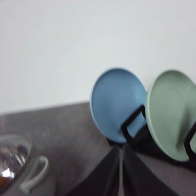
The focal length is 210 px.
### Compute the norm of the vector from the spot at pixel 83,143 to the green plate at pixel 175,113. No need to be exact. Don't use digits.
thirty centimetres

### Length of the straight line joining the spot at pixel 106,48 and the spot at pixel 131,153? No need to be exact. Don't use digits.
seventy centimetres

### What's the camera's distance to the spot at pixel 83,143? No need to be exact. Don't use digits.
sixty-six centimetres

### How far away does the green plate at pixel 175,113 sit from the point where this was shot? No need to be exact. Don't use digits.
forty-seven centimetres

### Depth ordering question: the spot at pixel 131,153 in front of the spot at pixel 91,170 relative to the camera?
yes

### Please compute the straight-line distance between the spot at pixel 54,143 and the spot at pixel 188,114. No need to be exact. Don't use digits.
forty-three centimetres

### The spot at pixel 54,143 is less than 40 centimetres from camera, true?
no

